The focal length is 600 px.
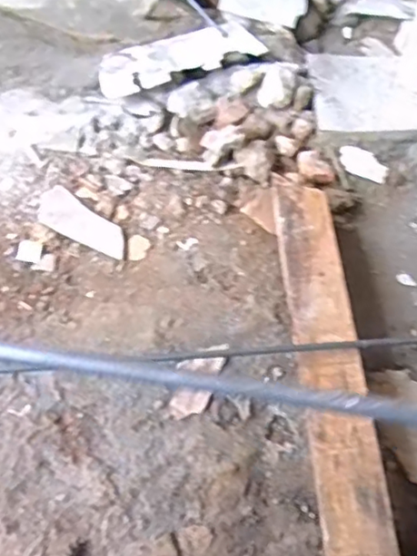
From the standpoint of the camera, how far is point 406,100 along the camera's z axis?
76.9 cm

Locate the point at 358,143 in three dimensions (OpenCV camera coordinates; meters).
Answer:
(0.191, -0.172, 0.752)

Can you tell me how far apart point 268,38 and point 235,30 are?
4.8 cm

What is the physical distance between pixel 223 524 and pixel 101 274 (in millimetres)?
287

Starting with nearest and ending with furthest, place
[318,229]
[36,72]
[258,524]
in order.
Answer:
1. [258,524]
2. [318,229]
3. [36,72]

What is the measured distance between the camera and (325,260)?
2.031 feet

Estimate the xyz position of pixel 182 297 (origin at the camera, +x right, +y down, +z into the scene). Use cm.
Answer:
(-2.8, 2.1, 64.4)

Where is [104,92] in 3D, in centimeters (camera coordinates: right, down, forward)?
(-13.3, -23.7, 76.7)

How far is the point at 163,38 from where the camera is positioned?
840mm

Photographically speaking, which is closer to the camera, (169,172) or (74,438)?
(74,438)

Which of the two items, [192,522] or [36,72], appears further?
[36,72]

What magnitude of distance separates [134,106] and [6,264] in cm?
25.9

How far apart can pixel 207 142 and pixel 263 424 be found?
0.35 m

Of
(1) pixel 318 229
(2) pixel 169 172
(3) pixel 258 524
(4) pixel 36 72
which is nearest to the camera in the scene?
(3) pixel 258 524

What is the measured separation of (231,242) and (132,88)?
0.25 meters

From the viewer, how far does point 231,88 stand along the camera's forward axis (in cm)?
78.1

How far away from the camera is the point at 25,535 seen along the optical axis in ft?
1.80

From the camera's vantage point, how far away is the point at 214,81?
0.78 meters

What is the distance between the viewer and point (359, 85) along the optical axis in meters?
0.79

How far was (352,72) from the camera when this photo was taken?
0.80 meters

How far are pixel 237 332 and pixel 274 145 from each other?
0.26m

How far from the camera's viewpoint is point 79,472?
0.57 meters

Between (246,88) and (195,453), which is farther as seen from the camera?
(246,88)
